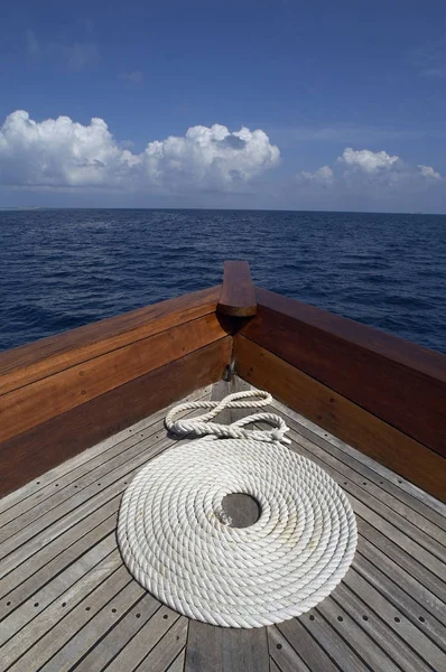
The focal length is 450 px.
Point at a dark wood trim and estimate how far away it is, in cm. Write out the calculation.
Pixel: (237, 290)
Edges: (235, 261), (238, 316)
Apparent size = √((238 - 235)² + (316 - 261)²) = 55 px
Real size ≈ 28.1 cm
Distance = focal length · real size / apparent size = 450 · 28.1 / 55 = 229.9 cm
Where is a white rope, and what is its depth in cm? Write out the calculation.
Pixel: (221, 551)
Edges: (127, 491), (351, 560)
Apparent size = √((351 - 127)² + (560 - 491)²) = 234 px
Real size ≈ 74.0 cm
Distance = focal length · real size / apparent size = 450 · 74.0 / 234 = 142.3 cm
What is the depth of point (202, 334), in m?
2.142
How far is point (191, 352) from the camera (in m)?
2.104
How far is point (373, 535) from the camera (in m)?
1.433
